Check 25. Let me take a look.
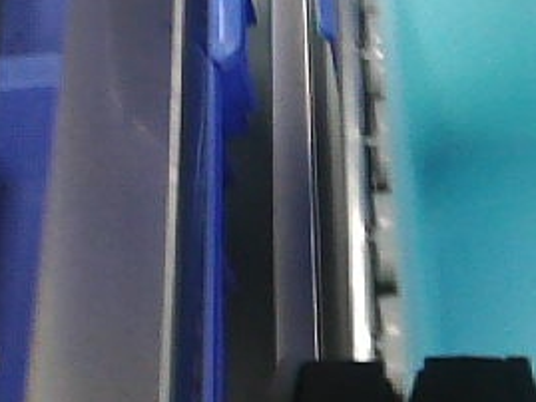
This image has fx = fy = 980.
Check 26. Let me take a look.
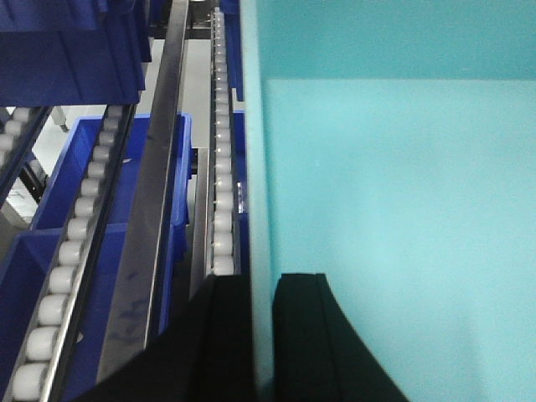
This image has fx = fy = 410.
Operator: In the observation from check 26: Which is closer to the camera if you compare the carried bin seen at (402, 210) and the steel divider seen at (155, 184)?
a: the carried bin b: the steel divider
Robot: a
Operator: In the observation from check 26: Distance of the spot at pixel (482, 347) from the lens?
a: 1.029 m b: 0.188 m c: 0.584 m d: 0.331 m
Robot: b
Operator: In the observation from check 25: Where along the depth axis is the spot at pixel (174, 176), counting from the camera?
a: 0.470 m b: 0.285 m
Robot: b
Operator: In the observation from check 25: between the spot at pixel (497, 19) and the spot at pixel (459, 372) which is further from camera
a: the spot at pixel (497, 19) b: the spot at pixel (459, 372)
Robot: a
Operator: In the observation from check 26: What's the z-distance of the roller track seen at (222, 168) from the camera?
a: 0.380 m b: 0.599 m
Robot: b
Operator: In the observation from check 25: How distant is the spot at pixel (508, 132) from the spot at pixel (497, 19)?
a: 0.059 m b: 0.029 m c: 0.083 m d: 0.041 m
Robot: a
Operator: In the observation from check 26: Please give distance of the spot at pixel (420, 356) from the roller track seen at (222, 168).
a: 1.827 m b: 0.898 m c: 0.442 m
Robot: c
